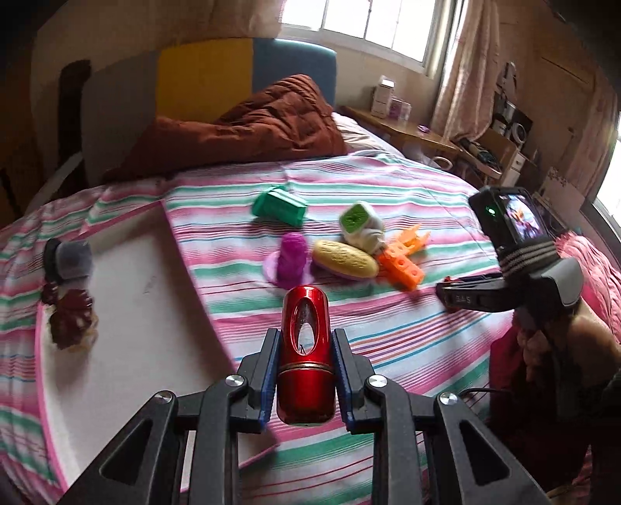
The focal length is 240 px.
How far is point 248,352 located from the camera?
18.1 centimetres

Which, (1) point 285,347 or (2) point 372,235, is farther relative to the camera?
(2) point 372,235

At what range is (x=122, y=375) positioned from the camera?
140mm

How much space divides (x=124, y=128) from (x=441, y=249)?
107.5cm

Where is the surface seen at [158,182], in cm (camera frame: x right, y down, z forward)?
(-26.4, -16.0, 35.1)

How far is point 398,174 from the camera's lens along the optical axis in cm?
49.7

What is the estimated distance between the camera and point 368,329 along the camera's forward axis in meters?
0.214

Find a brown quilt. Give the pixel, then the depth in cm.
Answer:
(248,124), 40.1 cm

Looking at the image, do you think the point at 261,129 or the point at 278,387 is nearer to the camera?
the point at 278,387

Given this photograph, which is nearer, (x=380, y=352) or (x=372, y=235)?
(x=380, y=352)

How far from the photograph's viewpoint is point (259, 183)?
37.0 cm

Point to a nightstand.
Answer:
(403, 124)

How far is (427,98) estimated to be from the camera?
1.182 m

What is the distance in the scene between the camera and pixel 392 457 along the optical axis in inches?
1.70

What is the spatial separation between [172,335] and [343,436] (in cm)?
15.8

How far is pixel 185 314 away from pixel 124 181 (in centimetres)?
35.0

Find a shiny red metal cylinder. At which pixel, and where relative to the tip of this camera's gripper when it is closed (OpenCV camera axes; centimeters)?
(305, 361), offset (0.0, 0.4, -3.2)

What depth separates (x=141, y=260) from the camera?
0.730 ft

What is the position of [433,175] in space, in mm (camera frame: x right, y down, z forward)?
(353, -264, 556)

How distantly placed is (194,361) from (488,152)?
198.5 cm
